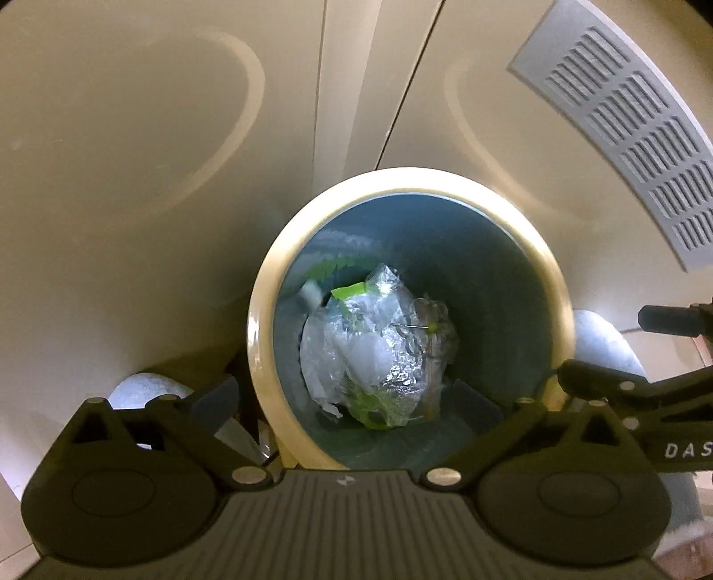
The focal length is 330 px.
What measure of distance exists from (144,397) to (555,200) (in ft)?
1.271

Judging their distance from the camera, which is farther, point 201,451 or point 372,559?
point 201,451

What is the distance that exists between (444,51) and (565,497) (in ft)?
0.901

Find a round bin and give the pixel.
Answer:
[267, 308]

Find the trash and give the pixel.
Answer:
(374,353)

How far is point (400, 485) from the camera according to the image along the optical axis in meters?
0.057

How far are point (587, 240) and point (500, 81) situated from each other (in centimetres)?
16.7

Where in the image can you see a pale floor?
(10, 525)

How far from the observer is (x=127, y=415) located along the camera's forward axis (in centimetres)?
8.2

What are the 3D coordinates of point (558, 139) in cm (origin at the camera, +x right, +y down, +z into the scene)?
(16.4, -12.5, 19.6)

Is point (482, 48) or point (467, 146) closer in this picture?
point (482, 48)

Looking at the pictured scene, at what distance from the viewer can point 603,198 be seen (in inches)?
8.09

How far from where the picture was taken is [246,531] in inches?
1.72

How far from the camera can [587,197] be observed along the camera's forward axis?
8.59 inches

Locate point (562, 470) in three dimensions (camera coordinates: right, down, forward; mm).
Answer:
(46, 36, 53)

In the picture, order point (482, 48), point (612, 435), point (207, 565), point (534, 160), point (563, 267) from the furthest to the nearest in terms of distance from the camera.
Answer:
1. point (563, 267)
2. point (534, 160)
3. point (482, 48)
4. point (612, 435)
5. point (207, 565)

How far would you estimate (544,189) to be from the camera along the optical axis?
9.72 inches

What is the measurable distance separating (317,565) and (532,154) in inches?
11.64

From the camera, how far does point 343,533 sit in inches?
1.77

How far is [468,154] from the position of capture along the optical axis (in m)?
0.275
